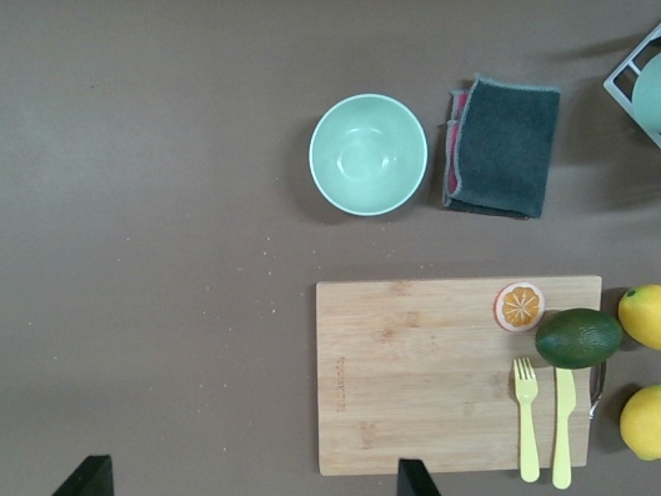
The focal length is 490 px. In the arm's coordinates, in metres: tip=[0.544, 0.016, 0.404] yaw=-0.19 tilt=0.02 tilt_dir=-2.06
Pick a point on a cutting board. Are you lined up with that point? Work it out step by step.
Cutting board: pixel (415, 355)
Where the gripper would land: (281, 297)
Offset right in the picture ≈ 0.155 m
Offset up in the picture ≈ -0.068 m
Picture right, in the arm's axes = (cos(yaw), sin(yaw)) = (cos(-0.19), sin(-0.19)) = (0.982, -0.189)
Picture up, in the arm's axes = (-sin(yaw), cos(yaw)) = (0.189, 0.982)
Move = offset right · picture right + offset up · picture up = 0.155 · (0.982, -0.189) + (-0.068) · (0.189, 0.982) = (0.139, -0.096) m
Target = tip + move = (0.544, 0.016) + (0.139, -0.096) = (0.683, -0.080) m
Distance to move = √(0.139² + (-0.096)²) = 0.169 m
Lined up (within 0.02 m)? 0.169 ≥ 0.02, so no
